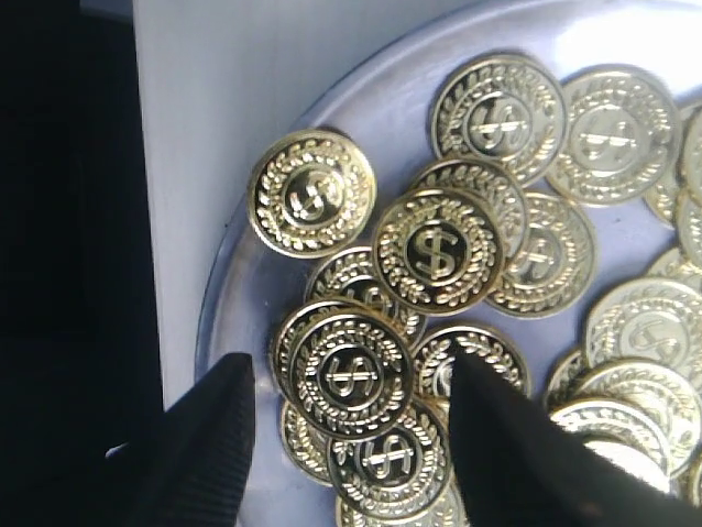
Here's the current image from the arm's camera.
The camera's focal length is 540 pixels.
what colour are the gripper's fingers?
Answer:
black
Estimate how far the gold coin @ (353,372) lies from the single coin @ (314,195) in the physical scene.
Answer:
approximately 1.9 inches
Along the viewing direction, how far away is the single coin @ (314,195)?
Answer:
approximately 5.5 inches
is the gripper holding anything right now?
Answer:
it doesn't look like it's gripping anything
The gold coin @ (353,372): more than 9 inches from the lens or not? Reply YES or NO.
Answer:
NO
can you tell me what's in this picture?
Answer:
a pile of gold coins with dollar signs on them is scattered on a round silvery tray, with two dark gripper fingers reaching in from the bottom.
